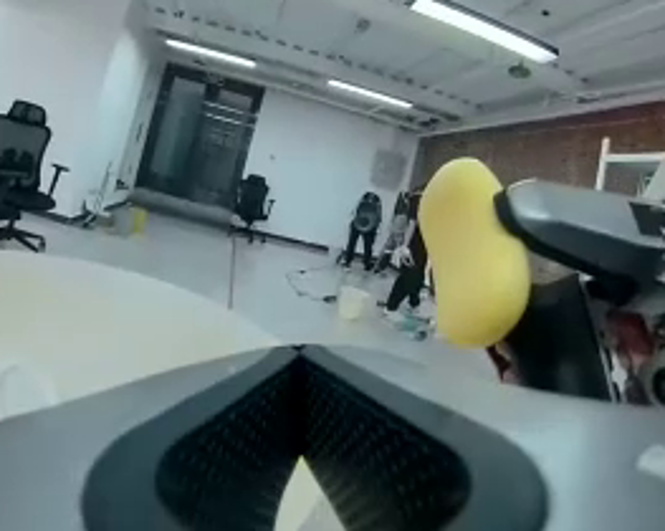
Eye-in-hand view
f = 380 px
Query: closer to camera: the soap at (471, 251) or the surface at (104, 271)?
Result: the soap at (471, 251)
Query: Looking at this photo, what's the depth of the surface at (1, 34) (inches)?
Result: 114.0 inches
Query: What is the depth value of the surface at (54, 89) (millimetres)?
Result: 3276 millimetres
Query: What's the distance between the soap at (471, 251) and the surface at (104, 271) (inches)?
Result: 43.0 inches
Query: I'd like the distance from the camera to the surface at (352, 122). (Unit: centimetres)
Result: 489.0 centimetres
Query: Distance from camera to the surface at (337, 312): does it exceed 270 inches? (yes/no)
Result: no
